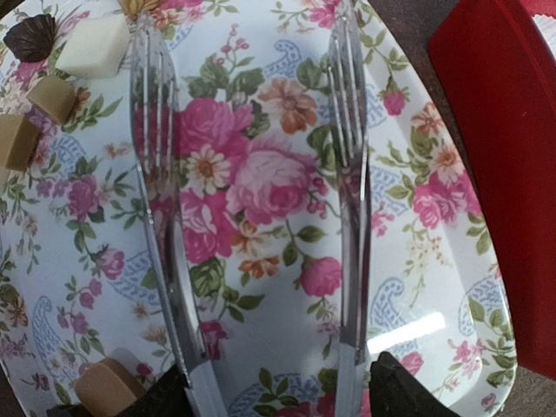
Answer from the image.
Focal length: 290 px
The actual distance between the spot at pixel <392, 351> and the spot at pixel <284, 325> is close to 0.044 meters.
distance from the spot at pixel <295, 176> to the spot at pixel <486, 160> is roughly 0.083 meters
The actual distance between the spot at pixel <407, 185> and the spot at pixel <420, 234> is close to 0.020 meters.
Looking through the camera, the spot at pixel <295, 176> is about 0.105 meters away.
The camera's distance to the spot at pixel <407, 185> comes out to 0.108 meters.
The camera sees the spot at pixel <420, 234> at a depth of 0.107 meters.
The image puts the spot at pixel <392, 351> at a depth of 0.101 meters.
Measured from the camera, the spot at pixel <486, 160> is 0.104 meters away.
